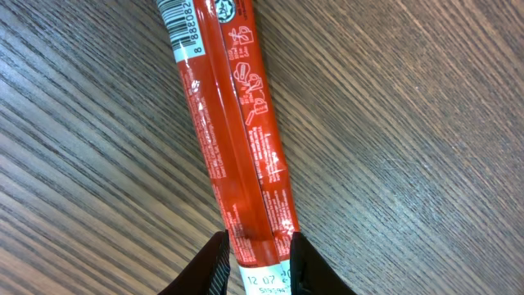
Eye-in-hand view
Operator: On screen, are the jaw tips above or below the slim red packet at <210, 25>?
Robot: below
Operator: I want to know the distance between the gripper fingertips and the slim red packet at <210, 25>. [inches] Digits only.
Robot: 3.0
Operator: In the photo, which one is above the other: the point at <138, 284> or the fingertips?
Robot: the fingertips
